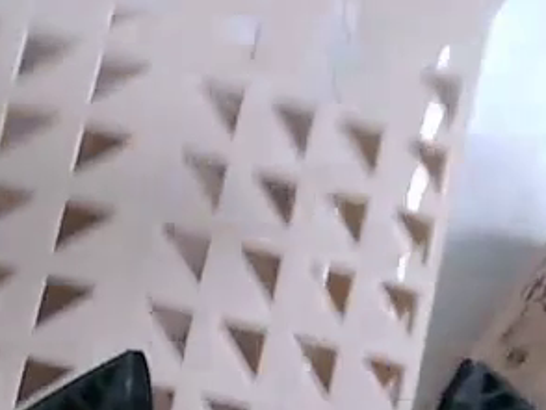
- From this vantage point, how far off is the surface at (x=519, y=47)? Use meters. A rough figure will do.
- It's about 0.27 m away.
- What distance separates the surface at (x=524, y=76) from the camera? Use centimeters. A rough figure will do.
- Approximately 27 cm.
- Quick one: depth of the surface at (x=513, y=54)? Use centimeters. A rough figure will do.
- 27 cm or so.
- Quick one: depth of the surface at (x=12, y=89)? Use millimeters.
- I'd estimate 180 mm.
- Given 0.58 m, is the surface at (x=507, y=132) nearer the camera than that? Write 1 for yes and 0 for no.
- 1
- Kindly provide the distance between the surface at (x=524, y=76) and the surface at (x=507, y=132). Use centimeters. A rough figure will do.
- Around 2 cm.
